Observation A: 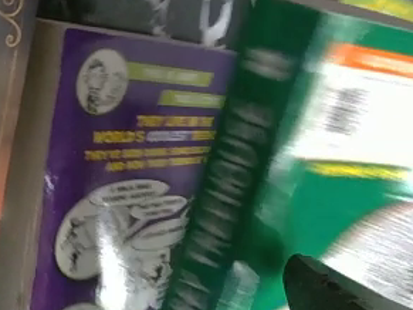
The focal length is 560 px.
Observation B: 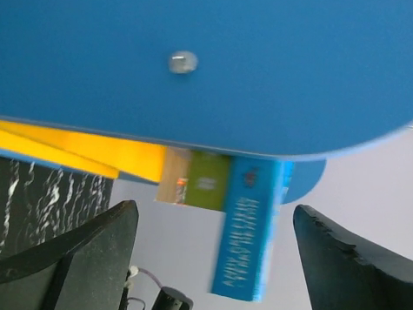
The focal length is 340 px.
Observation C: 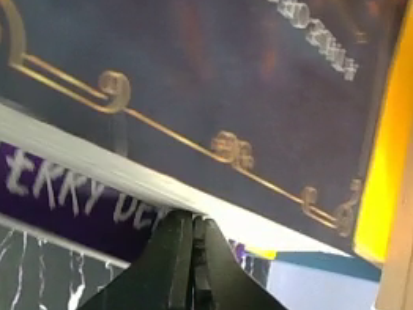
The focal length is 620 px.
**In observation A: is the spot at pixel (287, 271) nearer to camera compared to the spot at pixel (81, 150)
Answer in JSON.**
{"result": true}

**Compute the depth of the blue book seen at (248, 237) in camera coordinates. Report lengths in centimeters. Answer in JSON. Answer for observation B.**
{"result_cm": 16}

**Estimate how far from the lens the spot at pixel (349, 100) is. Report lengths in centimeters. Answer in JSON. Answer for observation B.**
{"result_cm": 14}

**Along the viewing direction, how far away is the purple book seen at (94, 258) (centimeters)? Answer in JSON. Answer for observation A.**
{"result_cm": 22}

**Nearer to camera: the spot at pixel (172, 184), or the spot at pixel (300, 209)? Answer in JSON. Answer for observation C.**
{"result": "spot at pixel (172, 184)"}

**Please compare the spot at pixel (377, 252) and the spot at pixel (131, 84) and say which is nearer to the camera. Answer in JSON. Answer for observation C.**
{"result": "spot at pixel (131, 84)"}

